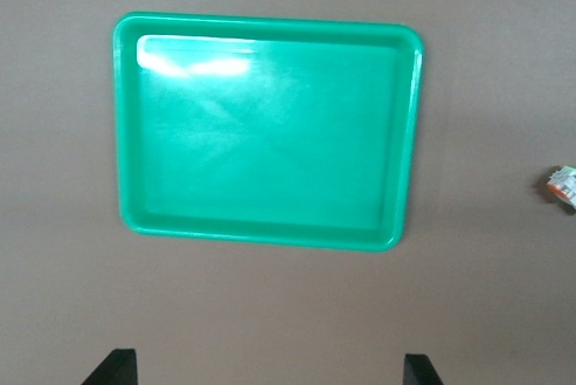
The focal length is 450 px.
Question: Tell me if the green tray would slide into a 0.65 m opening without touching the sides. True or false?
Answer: True.

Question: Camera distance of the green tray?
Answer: 0.532 m.

